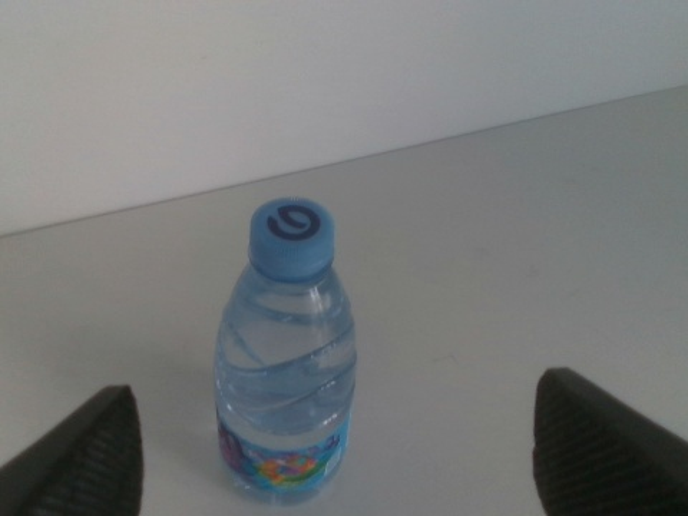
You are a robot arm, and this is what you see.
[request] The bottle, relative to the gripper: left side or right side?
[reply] left
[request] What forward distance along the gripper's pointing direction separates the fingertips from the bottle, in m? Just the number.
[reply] 0.13
